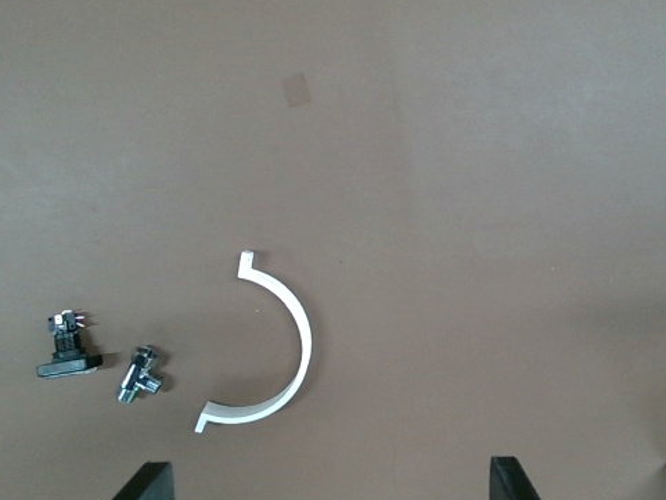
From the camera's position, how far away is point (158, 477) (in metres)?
0.141

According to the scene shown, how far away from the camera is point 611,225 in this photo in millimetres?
530

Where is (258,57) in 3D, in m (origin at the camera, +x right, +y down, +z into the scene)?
(-0.072, -0.187, 0.533)

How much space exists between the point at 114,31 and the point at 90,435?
1.358ft

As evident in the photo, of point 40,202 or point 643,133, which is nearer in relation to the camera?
point 643,133

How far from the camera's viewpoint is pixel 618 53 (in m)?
0.514

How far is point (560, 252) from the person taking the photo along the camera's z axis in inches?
21.09

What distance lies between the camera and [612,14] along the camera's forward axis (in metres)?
0.511

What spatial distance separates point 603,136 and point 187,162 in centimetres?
41.5

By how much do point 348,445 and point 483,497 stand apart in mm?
161

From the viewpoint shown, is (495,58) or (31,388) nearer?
(495,58)

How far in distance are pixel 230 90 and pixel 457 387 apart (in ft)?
1.245

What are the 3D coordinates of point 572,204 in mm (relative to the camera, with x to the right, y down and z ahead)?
(243, -47, 530)

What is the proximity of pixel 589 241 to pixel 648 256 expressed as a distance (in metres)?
0.065

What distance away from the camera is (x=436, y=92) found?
0.527 meters

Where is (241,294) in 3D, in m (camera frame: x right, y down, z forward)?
(-0.093, 0.046, 0.557)

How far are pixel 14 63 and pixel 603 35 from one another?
0.574 metres

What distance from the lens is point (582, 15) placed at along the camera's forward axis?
51.2cm

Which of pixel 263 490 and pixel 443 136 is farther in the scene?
pixel 263 490

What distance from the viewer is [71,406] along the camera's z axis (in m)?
0.577

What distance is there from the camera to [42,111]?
54.9 centimetres
